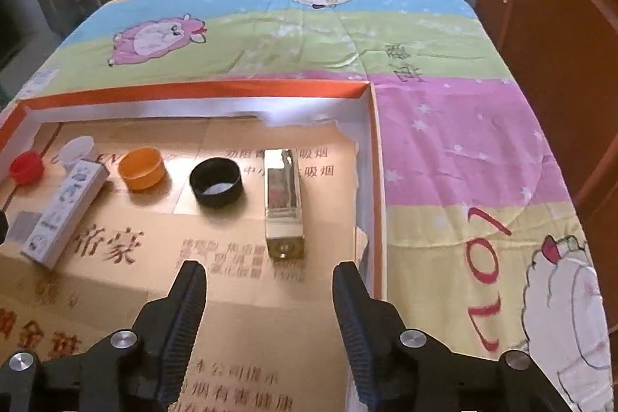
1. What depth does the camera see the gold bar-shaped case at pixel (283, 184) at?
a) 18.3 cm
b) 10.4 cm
a) 18.3 cm
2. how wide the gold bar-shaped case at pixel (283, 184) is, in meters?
0.017 m
